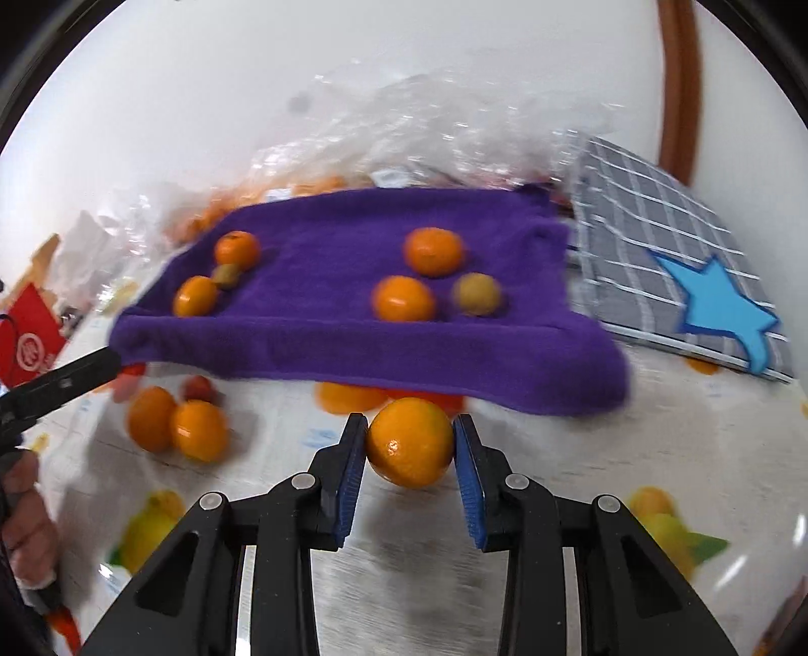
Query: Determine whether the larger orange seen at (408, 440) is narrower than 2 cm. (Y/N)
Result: N.
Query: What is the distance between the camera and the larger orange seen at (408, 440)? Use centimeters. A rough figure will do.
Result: 10 cm.
